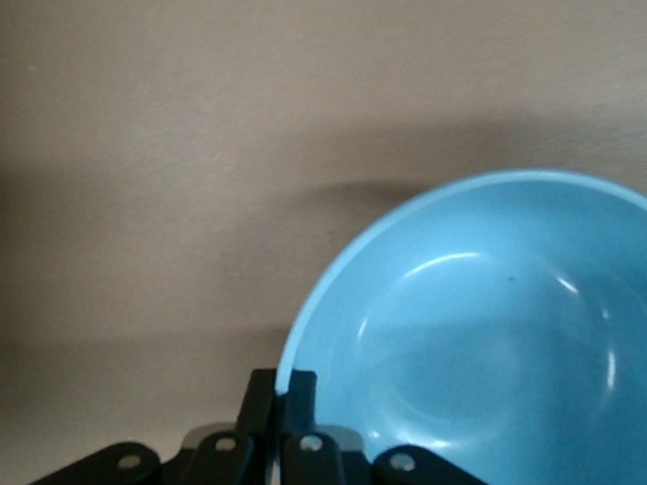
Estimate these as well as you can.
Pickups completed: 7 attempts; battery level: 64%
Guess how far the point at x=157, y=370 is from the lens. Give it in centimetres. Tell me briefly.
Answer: The point at x=157, y=370 sits about 21.4 cm away.
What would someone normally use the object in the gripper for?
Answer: It's a bowl, normally used for holding or serving food.
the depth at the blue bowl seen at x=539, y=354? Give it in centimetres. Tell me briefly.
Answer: Close to 18.6 cm.
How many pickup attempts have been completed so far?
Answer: 7 pickup attempts have been completed.
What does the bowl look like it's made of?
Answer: It seems to be made of smooth, glossy plastic, though it could be a glazed material.
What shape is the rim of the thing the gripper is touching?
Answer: Round and curved
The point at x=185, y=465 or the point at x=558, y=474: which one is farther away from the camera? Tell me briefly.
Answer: Farther: the point at x=558, y=474
